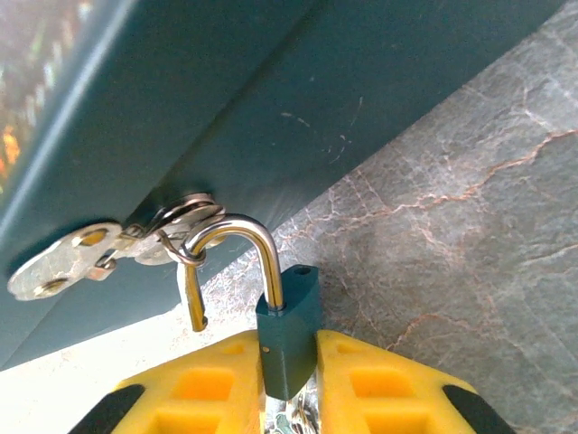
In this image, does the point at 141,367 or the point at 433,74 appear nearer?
the point at 433,74

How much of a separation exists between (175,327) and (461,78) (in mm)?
130

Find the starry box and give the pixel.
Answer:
(272, 90)

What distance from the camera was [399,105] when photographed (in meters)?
0.074

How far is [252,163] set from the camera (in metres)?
0.067

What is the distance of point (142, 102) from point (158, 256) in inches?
1.68

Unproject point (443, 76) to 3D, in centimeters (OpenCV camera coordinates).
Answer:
(3.1, -2.8, 7.1)

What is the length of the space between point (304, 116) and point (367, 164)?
0.036m

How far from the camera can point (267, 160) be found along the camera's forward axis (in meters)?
0.069

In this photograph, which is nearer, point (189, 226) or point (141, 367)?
point (189, 226)

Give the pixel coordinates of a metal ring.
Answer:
(200,259)

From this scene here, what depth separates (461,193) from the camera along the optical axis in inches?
3.18

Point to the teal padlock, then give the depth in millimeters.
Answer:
[287,336], 81 millimeters

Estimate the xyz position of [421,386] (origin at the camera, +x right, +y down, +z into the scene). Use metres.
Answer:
(0.023, 0.031, 0.064)

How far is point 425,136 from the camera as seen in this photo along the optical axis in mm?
84

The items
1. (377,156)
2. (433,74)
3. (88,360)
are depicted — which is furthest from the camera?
(88,360)

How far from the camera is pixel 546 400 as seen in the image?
0.074m

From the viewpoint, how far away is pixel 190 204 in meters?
0.065

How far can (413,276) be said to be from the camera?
0.289 ft

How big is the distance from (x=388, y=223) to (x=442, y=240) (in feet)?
0.045
